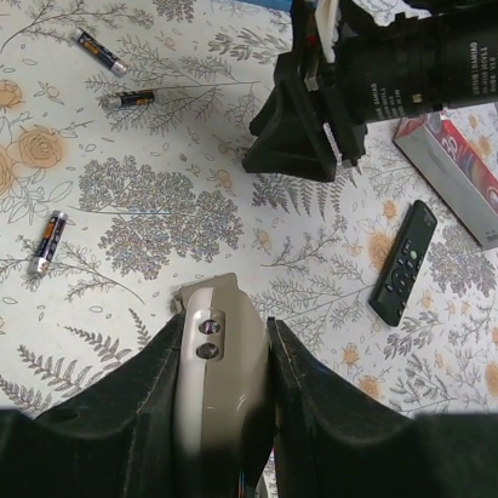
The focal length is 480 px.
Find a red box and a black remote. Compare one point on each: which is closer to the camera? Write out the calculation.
Red box: at (457, 181), depth ≈ 53.7 cm
Black remote: at (402, 265), depth ≈ 47.3 cm
Depths: 47.3 < 53.7
Closer: black remote
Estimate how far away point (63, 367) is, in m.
0.28
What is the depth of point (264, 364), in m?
0.11
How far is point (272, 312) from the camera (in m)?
0.38
